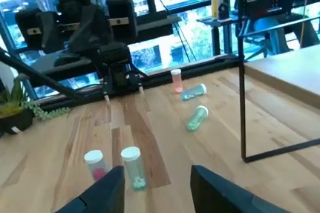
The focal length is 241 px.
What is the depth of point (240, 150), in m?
0.384
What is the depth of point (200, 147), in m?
0.414
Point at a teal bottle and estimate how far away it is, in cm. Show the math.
Location: (132, 167)
Opposite edges: (129, 147), (139, 190)
Apparent size = √((139 - 129)² + (190 - 147)²) = 44 px
True size ≈ 6.7 cm
Distance from the camera = focal length × true size / apparent size = 241 × 6.7 / 44 = 36.7 cm
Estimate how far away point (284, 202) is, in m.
0.281
